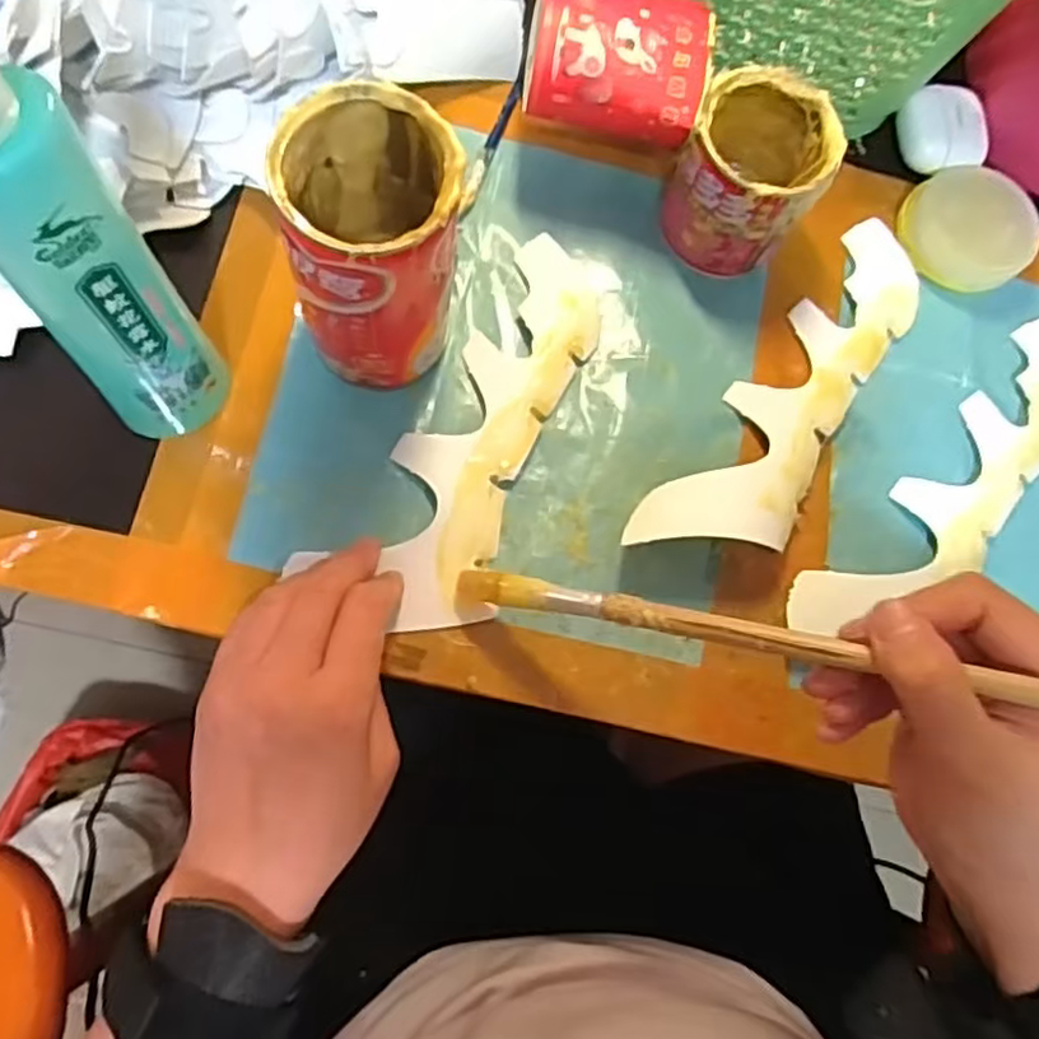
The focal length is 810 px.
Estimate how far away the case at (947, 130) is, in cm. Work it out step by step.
Edges: (895, 131), (988, 131)
Real span ≈ 5.1 cm
Apparent span = 988 - 895 = 93 px
Distance from the camera = focal length · real span / apparent span = 810 · 5.1 / 93 = 44.4 cm
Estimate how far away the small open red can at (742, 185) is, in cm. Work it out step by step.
Edges: (794, 72), (705, 273)
Real span ≈ 10.7 cm
Apparent span = √((794 - 705)² + (273 - 72)²) = 220 px
Distance from the camera = focal length · real span / apparent span = 810 · 10.7 / 220 = 39.4 cm
